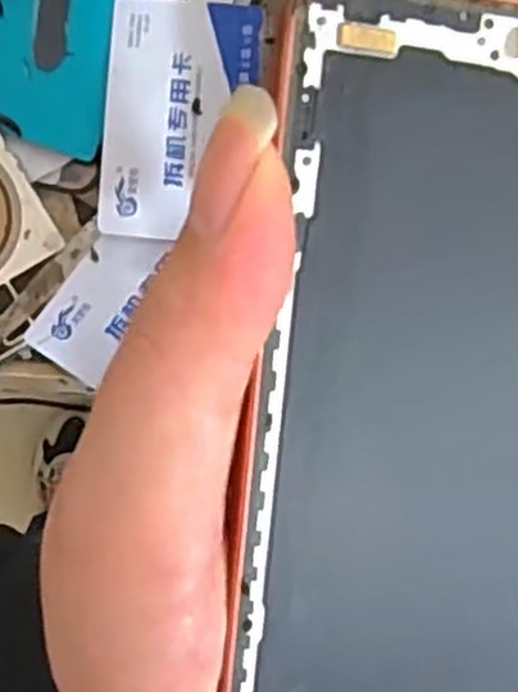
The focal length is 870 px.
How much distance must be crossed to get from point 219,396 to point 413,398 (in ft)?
0.12

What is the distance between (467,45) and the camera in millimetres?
135

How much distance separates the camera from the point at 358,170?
0.437ft

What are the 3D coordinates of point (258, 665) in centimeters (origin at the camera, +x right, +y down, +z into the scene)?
(0.0, 5.3, 14.4)

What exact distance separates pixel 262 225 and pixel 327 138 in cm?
2.0

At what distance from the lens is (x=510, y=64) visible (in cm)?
13.8

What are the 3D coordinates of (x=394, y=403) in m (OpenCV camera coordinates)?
(0.022, 0.010, 0.144)

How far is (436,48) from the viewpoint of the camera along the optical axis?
0.440 ft

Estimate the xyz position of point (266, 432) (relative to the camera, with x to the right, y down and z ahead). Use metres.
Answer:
(0.001, 0.014, 0.137)

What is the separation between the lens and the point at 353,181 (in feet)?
0.44

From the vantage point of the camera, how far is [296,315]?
0.14 m

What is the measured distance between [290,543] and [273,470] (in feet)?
0.04

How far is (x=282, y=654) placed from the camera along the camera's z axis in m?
0.14

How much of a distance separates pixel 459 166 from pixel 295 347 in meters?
0.04

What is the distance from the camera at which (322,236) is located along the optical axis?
134mm

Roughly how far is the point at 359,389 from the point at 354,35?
5.4cm

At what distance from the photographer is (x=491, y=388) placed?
0.494 ft

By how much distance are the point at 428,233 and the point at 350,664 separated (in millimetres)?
74
